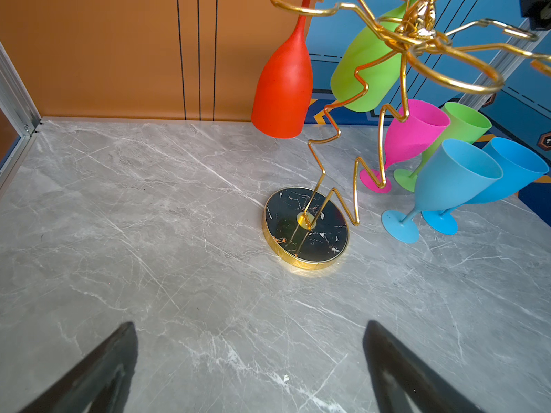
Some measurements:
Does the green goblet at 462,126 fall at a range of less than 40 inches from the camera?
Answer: Yes.
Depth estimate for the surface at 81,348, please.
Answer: The depth is 9.9 inches.
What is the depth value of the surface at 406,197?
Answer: Maybe 22.0 inches.
